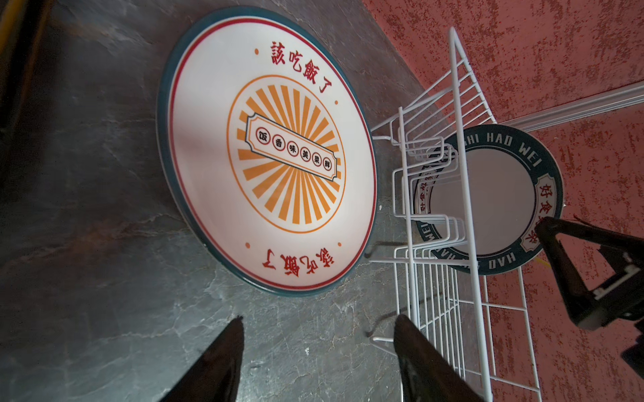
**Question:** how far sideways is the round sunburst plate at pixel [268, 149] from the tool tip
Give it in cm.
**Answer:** left by 3.7 cm

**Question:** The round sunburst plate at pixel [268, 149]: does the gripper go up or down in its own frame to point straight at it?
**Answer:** up

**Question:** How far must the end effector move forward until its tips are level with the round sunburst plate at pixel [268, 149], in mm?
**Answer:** ~111 mm

